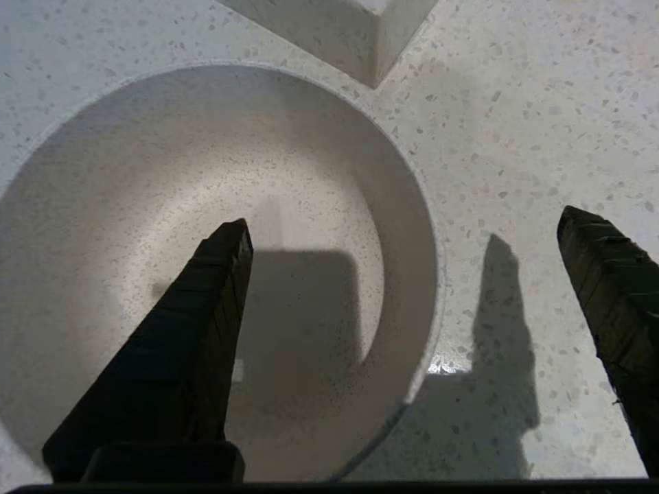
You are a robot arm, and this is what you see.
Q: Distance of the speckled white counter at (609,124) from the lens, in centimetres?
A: 19.8
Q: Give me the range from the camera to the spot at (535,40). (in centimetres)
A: 21.0
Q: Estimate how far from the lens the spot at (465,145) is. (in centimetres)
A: 19.7
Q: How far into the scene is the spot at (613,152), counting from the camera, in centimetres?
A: 19.6
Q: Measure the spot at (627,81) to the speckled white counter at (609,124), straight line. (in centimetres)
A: 2.6
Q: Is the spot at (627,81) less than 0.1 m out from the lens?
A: No.
